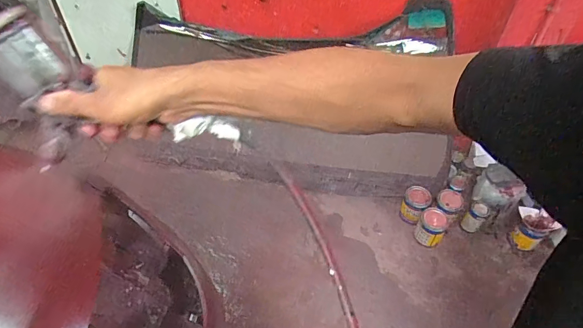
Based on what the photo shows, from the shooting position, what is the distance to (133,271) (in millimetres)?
841

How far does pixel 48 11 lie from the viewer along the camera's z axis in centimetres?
133.9

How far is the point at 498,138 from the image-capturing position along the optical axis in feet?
1.029

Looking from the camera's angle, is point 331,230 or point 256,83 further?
point 331,230

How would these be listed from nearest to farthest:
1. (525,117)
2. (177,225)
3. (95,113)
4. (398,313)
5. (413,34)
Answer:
(525,117), (95,113), (413,34), (398,313), (177,225)

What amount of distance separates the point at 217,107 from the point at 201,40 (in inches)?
46.36

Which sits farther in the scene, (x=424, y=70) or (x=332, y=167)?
(x=332, y=167)

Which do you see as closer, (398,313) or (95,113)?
(95,113)

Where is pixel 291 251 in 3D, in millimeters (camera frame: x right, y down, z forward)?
(-1, 329, 1480)

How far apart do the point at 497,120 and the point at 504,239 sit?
49.73 inches

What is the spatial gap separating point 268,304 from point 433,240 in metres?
0.654

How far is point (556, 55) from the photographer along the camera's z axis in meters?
0.268

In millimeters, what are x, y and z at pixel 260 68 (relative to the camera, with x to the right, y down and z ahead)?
(-30, -93, 381)

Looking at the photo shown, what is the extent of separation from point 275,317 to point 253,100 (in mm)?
1157

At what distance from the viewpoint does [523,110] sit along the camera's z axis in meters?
0.292

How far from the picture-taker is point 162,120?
0.425m

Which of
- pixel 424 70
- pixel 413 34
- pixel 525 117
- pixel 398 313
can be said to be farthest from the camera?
pixel 398 313

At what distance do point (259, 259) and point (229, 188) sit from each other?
0.320m

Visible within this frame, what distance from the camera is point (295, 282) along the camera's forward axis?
1438 mm

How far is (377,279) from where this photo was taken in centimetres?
142.3

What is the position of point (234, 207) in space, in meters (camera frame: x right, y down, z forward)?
(-0.232, 0.175, 1.592)

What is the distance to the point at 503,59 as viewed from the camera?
290 millimetres

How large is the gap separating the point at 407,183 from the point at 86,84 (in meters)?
1.350
